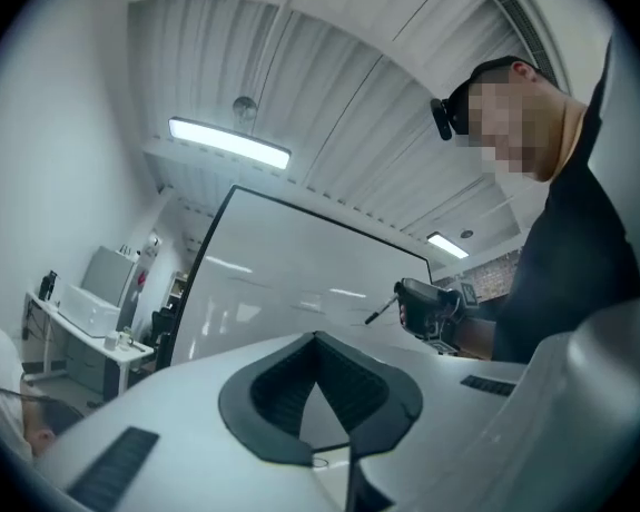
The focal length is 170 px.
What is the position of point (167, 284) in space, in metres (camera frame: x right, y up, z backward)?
(-3.098, -0.634, -2.733)

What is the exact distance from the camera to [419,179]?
5.926 ft

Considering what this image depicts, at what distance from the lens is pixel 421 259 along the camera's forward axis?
40.39 inches

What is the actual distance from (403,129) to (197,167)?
8.357 ft

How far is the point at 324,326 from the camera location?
1.883 ft

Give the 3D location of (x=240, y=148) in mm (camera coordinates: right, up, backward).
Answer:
(-679, 908, -1190)

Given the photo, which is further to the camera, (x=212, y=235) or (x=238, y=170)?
(x=238, y=170)

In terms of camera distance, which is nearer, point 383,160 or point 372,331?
point 372,331

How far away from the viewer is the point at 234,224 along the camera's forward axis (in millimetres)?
559

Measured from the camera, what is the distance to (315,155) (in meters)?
1.69

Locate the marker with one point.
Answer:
(380, 312)

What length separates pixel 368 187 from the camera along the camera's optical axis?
2037mm

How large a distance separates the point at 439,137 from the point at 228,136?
203.3 centimetres

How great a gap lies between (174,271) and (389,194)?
4299mm

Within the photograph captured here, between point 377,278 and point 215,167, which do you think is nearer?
point 377,278

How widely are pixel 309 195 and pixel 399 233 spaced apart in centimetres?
175.5

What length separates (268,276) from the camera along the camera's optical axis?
550mm

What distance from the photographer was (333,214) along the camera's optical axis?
2507mm
